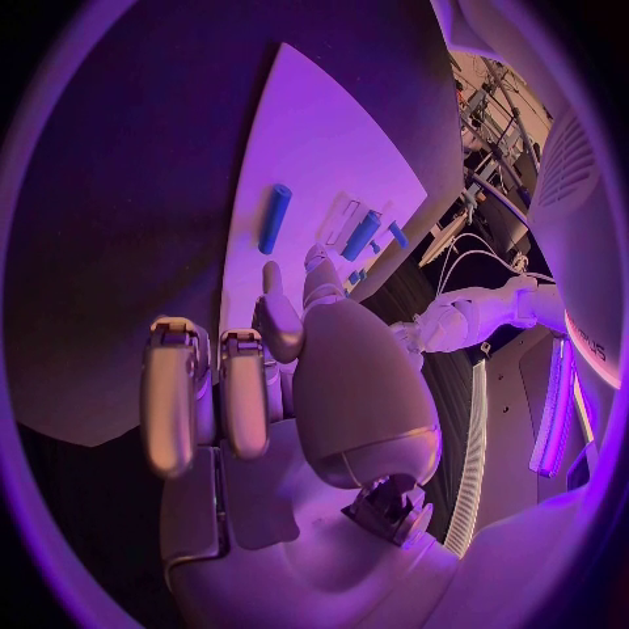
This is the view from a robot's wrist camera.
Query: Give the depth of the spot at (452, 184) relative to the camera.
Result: Its depth is about 35.0 centimetres.
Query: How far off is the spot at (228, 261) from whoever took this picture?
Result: The camera is 14.9 centimetres from the spot at (228, 261).
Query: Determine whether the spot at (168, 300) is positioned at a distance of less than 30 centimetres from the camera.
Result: yes
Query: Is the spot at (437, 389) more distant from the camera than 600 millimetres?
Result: yes
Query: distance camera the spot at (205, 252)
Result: Roughly 12.8 centimetres.
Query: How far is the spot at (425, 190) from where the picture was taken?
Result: Roughly 28.2 centimetres.
